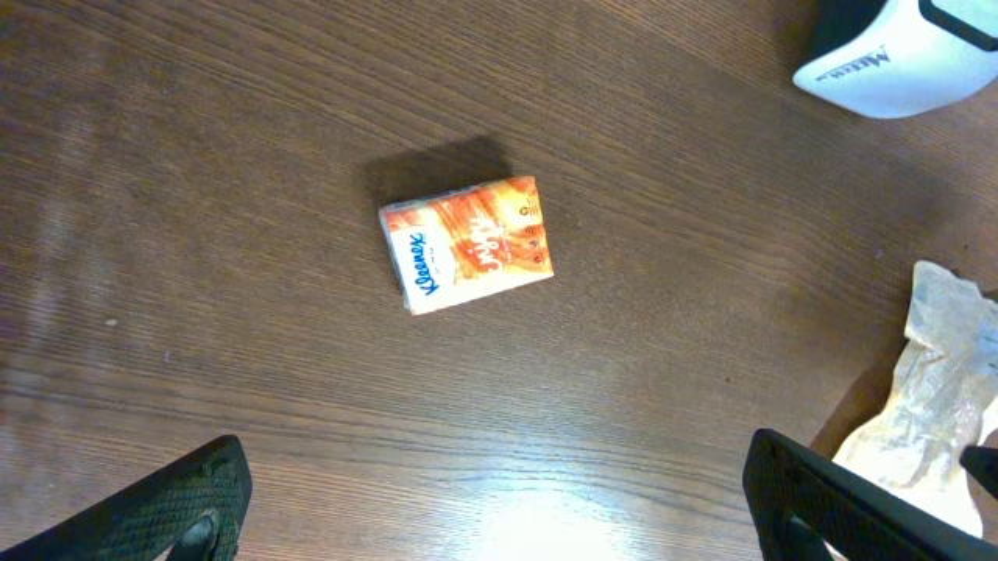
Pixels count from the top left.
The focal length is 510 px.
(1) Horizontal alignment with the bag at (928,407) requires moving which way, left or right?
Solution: Going by the photo, right.
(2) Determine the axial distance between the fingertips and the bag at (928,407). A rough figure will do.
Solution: About 23 cm along the axis.
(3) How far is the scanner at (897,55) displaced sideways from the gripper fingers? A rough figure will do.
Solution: 21 cm right, roughly.
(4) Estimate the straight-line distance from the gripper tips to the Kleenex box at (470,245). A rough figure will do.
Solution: About 16 cm straight-line.
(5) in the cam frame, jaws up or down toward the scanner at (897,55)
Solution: Up, in the camera frame.
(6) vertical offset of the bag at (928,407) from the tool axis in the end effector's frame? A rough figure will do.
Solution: The gripper should go 18 cm down.
